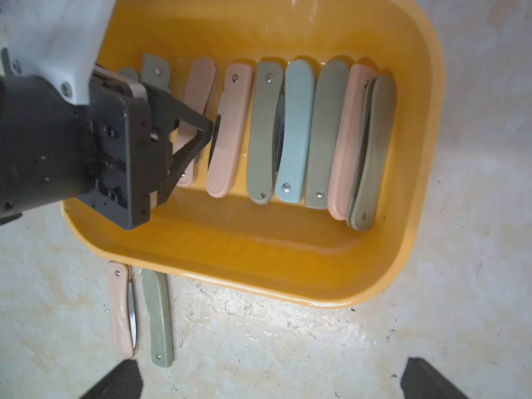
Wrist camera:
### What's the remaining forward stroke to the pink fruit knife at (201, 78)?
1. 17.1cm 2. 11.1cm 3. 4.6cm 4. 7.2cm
1.

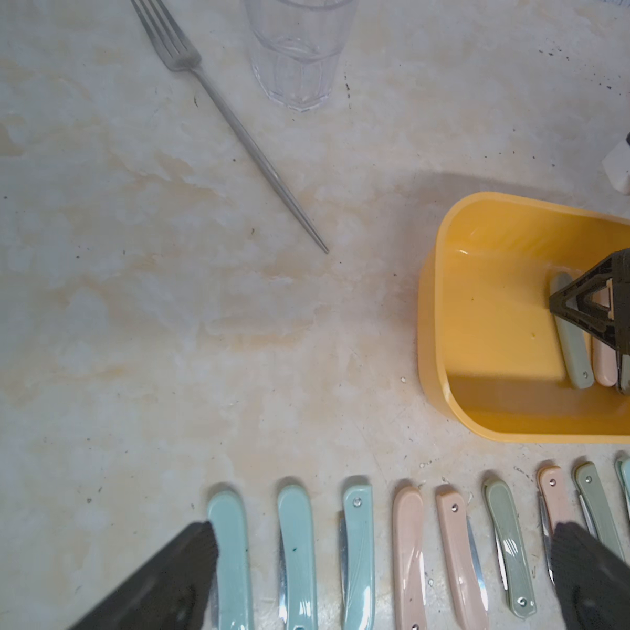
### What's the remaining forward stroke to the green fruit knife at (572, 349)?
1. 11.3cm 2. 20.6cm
2.

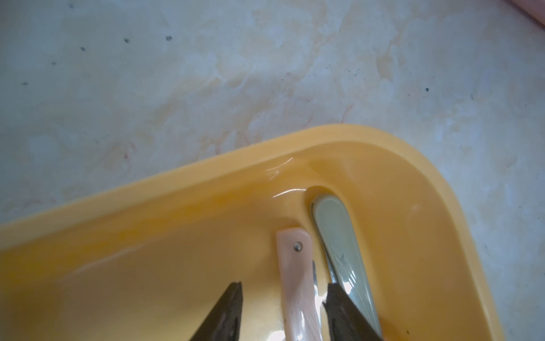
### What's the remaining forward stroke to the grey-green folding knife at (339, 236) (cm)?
1.7cm.

